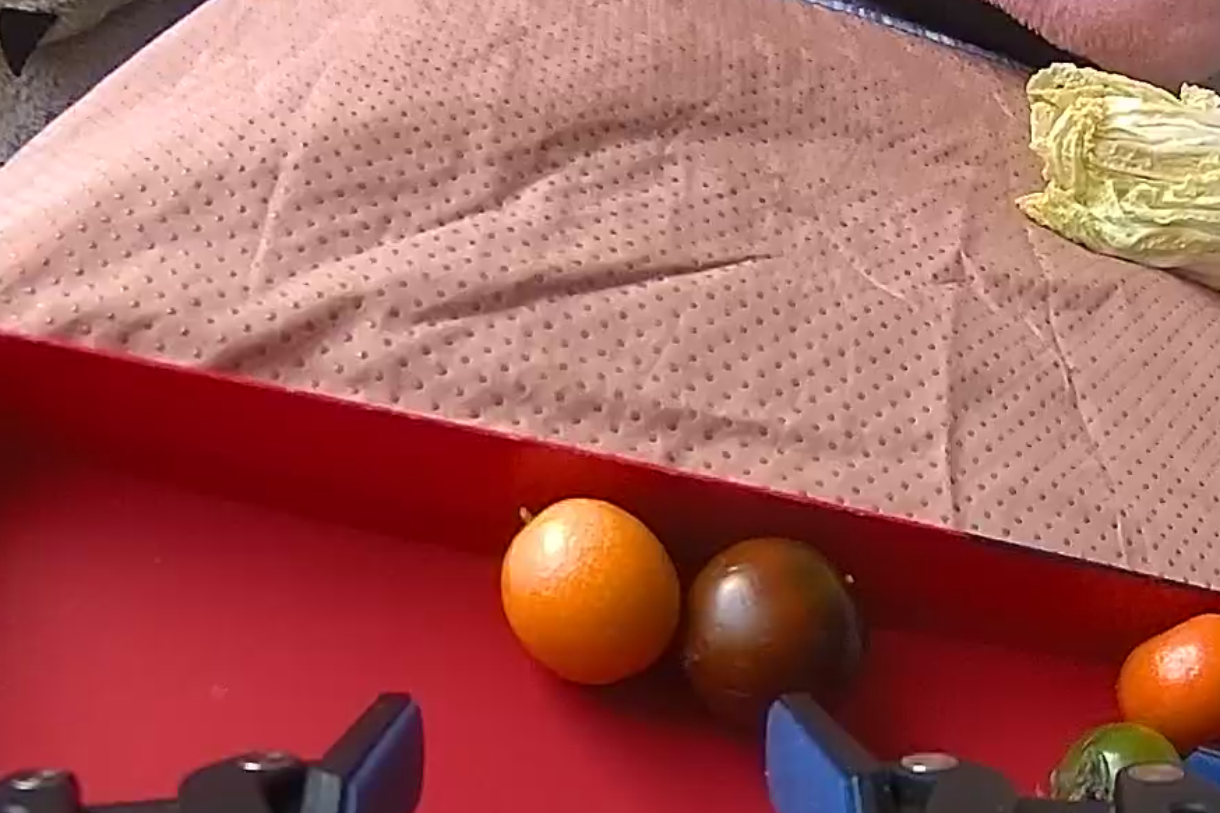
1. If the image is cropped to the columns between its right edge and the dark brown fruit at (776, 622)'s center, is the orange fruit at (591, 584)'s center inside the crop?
no
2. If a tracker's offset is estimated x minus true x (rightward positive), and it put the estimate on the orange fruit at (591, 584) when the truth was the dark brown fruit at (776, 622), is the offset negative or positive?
negative
